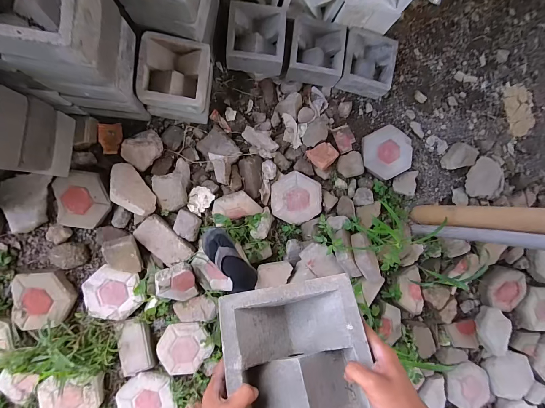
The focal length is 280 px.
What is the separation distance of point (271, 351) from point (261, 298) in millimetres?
84

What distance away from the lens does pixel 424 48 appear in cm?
116.9

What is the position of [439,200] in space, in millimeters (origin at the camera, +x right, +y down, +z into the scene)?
(734, -16, 1210)

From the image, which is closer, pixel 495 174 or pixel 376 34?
pixel 376 34

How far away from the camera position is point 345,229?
1.09 m

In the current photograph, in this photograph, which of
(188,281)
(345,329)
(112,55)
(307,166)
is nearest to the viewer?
(345,329)

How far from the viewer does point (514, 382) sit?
1.28 m

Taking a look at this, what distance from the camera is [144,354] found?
102.8cm

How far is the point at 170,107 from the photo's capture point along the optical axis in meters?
0.91

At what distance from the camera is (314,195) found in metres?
1.10

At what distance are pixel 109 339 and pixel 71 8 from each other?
1.01 meters

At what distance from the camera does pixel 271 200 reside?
1138mm

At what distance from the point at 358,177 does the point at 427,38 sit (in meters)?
0.66

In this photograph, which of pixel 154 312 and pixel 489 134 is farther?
pixel 489 134

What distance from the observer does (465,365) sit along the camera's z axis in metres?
1.25

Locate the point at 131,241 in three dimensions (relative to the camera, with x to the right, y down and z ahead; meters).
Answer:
(-0.493, 0.133, 0.961)

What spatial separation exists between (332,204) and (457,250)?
60.7 cm

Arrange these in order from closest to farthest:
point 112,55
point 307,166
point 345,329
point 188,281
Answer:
point 345,329 → point 112,55 → point 188,281 → point 307,166

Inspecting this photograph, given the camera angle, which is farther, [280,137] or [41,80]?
[280,137]

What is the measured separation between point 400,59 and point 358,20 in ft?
0.88

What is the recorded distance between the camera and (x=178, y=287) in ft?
3.30

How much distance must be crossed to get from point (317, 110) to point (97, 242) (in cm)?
97.0

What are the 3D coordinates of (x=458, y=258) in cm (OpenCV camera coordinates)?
(82.5, 24.1, 122.2)
